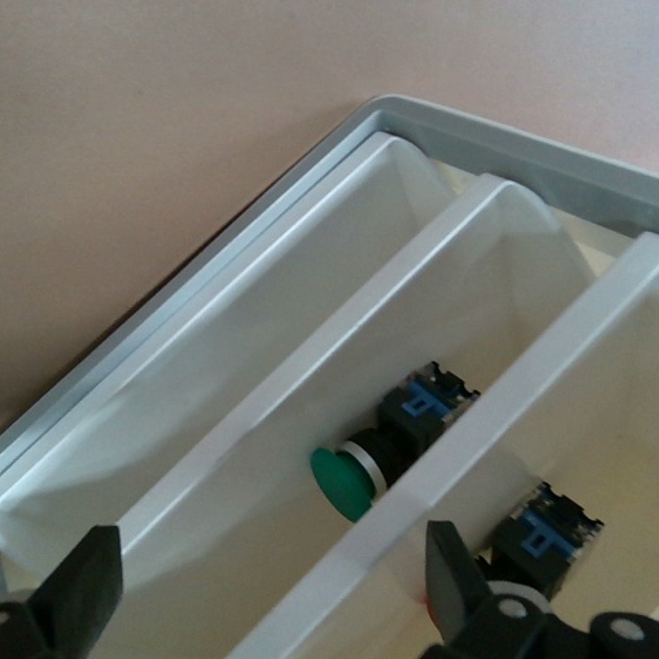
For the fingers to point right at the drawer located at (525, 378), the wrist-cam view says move up.
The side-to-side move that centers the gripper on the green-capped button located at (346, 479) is 26 mm to the right.
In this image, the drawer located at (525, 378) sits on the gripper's right.
